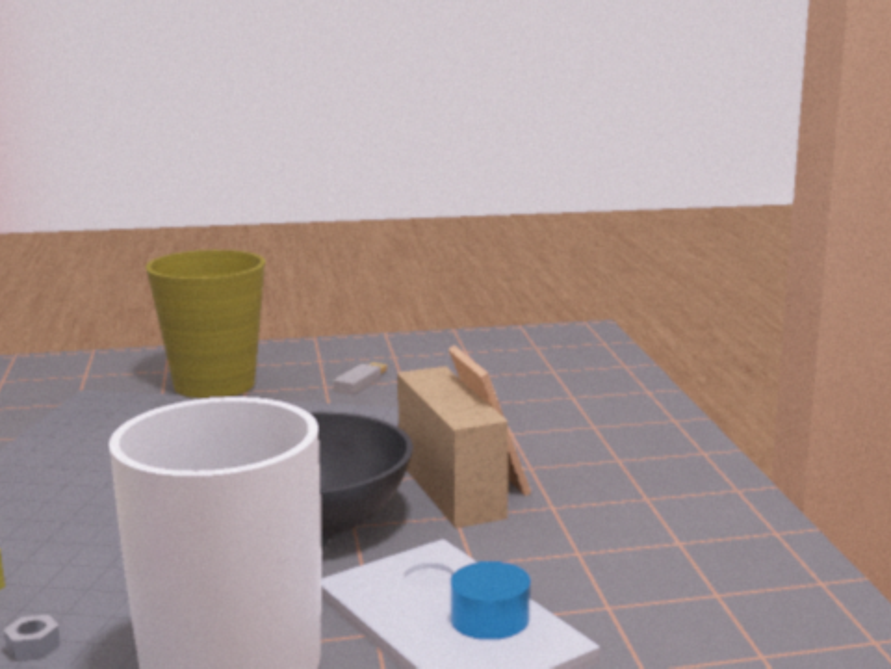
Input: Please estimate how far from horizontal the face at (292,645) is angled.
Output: 87°
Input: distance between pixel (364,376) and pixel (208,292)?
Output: 12.2 cm
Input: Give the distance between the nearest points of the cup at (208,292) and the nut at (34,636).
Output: 28.8 cm
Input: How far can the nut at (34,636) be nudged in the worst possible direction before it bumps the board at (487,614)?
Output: 11.4 cm
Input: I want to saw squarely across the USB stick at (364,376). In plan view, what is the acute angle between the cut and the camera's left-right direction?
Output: 28°
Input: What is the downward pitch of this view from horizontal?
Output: 18°
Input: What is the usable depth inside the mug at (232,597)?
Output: 10.0 cm
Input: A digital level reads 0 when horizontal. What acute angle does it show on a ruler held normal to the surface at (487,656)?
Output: 90°
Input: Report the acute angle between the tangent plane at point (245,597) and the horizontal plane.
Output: 88°
